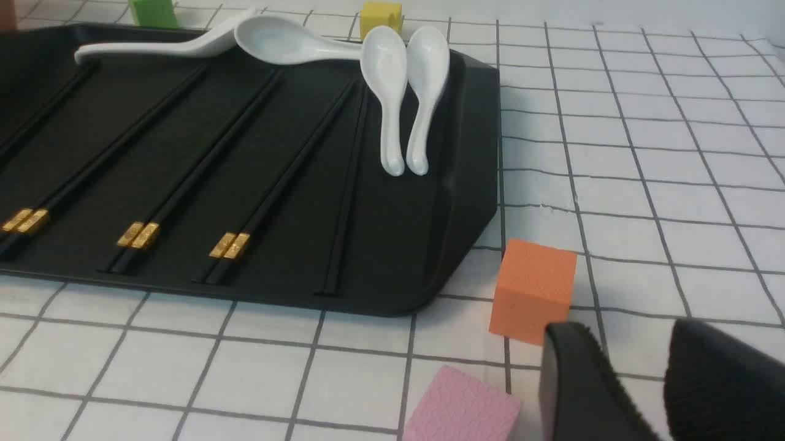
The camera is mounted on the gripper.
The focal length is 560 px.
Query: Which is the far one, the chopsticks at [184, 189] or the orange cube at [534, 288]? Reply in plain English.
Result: Comparing how far the chopsticks at [184, 189] and the orange cube at [534, 288] are from the camera, the farther is the chopsticks.
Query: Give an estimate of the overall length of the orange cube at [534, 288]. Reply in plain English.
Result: The object referred to as the orange cube at [534, 288] is roughly 5.1 cm long.
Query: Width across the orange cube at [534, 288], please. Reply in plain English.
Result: The real-world width of the orange cube at [534, 288] is close to 3.6 cm.
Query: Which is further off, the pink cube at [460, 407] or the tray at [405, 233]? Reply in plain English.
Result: Between the pink cube at [460, 407] and the tray at [405, 233], the more distant from the lens is the tray.
